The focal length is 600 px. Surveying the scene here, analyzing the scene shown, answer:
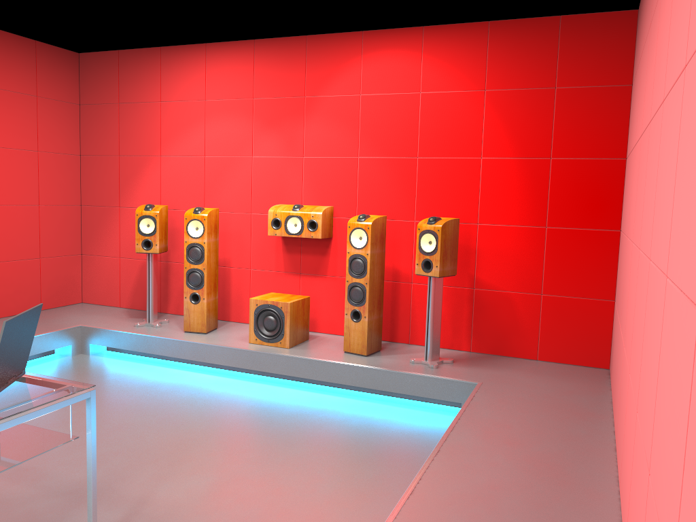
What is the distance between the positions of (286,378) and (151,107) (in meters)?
2.91

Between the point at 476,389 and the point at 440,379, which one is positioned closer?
the point at 476,389

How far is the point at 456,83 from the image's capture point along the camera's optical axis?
458 cm

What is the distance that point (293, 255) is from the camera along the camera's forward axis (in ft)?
17.2

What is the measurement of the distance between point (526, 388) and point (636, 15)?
2.62 metres

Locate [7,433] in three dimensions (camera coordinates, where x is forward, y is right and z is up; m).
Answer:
(2.30, -1.30, -0.66)

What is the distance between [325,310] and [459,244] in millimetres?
1287

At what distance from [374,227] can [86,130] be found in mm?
3383

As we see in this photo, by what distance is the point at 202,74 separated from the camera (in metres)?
5.43

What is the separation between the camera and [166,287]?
578cm

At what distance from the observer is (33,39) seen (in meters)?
5.48

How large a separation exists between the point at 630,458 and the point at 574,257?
2462 millimetres

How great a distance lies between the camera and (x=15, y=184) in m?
5.41

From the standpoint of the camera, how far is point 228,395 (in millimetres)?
4268

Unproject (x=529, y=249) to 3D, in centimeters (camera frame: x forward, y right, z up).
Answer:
(448, 135, 9)

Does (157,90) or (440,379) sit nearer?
(440,379)

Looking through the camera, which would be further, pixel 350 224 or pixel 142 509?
pixel 350 224

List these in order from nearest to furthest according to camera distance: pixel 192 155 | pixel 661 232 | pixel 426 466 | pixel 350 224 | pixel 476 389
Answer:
1. pixel 661 232
2. pixel 426 466
3. pixel 476 389
4. pixel 350 224
5. pixel 192 155

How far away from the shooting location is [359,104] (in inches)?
192

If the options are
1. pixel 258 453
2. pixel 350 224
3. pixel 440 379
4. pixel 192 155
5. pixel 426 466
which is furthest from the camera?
pixel 192 155

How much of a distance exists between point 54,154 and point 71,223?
690 mm

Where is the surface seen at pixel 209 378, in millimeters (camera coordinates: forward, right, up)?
(4646, -1066, -904)

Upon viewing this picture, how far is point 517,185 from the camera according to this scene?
14.7ft
